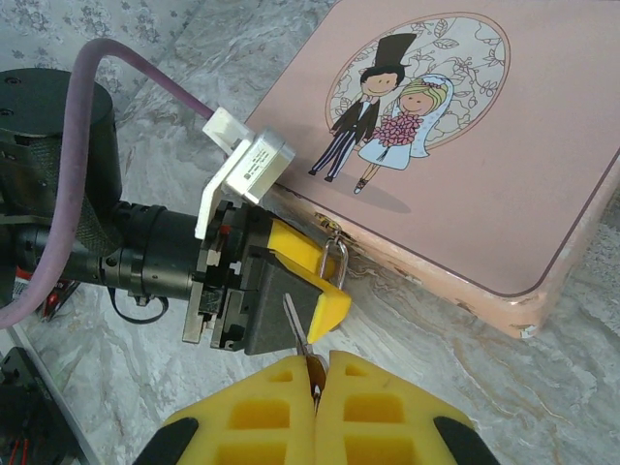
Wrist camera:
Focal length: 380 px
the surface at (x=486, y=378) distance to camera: 8.9 inches
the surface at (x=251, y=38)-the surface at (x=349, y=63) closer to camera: the surface at (x=349, y=63)
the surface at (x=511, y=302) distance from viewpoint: 6.4 inches
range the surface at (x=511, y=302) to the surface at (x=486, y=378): 3.5 inches
